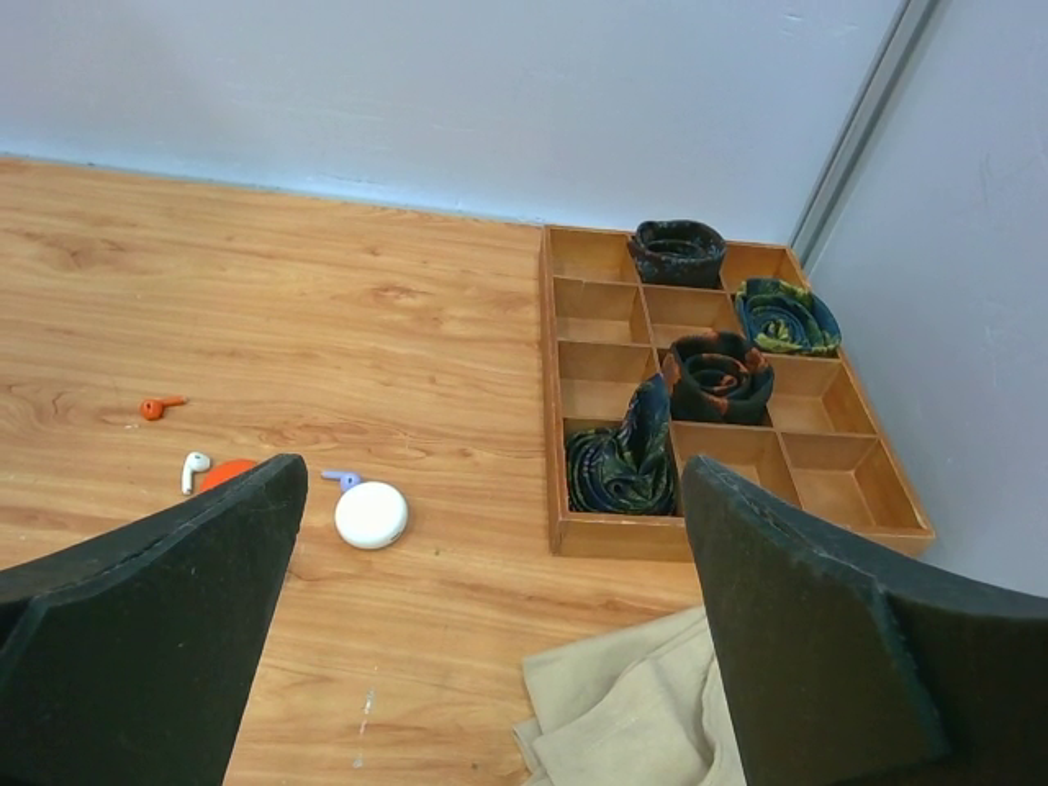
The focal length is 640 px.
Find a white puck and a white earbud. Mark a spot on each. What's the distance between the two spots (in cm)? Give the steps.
White puck: at (372, 508), depth: about 44.0 cm
White earbud: at (198, 462), depth: about 46.5 cm
Offset in the image plane: about 13.7 cm
Depth offset = 46.5 - 44.0 = 2.5 cm
Straight-line distance = sqrt(offset in the image plane^2 + depth offset^2) = sqrt(13.7^2 + 2.5^2) = 13.9 cm
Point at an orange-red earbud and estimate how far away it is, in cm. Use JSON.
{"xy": [151, 408], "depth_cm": 49.7}
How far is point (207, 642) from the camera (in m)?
0.105
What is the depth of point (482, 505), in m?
0.474
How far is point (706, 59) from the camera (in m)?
0.624
